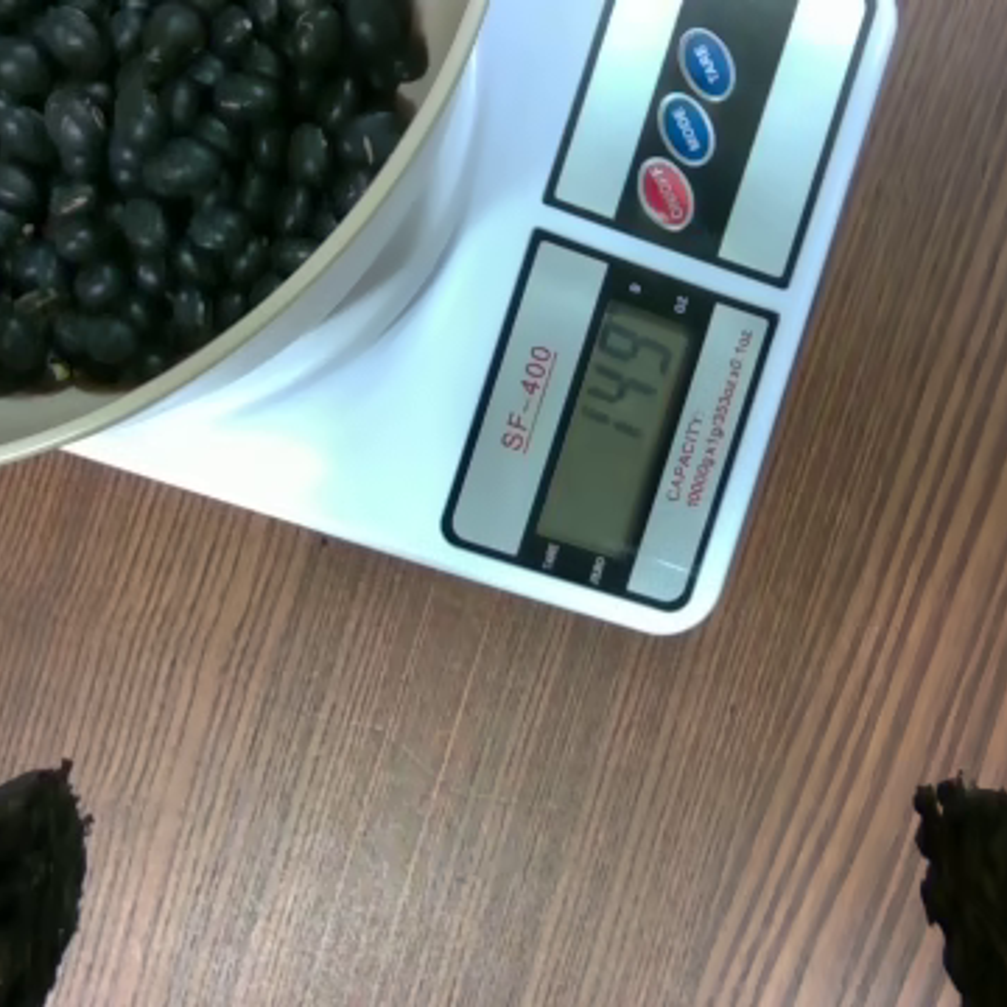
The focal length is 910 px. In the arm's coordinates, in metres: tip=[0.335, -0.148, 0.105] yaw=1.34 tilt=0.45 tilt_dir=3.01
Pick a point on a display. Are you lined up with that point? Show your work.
Display: at (613, 451)
Where the gripper would land: (544, 649)
Offset right in the picture ≈ 0.014 m
Offset up in the picture ≈ 0.045 m
Picture right, in the arm's axes = (cos(yaw), sin(yaw)) = (cos(1.34), sin(1.34)) = (0.229, 0.973)
Picture up, in the arm's axes = (-sin(yaw), cos(yaw)) = (-0.973, 0.229)
Move = offset right * picture right + offset up * picture up = 0.014 * (0.229, 0.973) + 0.045 * (-0.973, 0.229) = (-0.041, 0.024) m
Target = tip + move = (0.335, -0.148) + (-0.041, 0.024) = (0.294, -0.124) m
Distance to move = sqrt((-0.041)^2 + 0.024^2) = 0.048 m
Lined up (within 0.02 m)? 0.048 >= 0.02, so no
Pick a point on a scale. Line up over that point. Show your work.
Scale: at (507, 429)
Where the gripper would land: (544, 649)
Offset right in the picture ≈ -0.009 m
Offset up in the picture ≈ 0.049 m
Picture right, in the arm's axes = (cos(yaw), sin(yaw)) = (cos(1.34), sin(1.34)) = (0.229, 0.973)
Picture up, in the arm's axes = (-sin(yaw), cos(yaw)) = (-0.973, 0.229)
Move = offset right * picture right + offset up * picture up = -0.009 * (0.229, 0.973) + 0.049 * (-0.973, 0.229) = (-0.050, 0.002) m
Target = tip + move = (0.335, -0.148) + (-0.050, 0.002) = (0.285, -0.146) m
Distance to move = sqrt((-0.050)^2 + 0.002^2) = 0.050 m
Lined up already (within 0.02 m)? 0.050 >= 0.02, so no
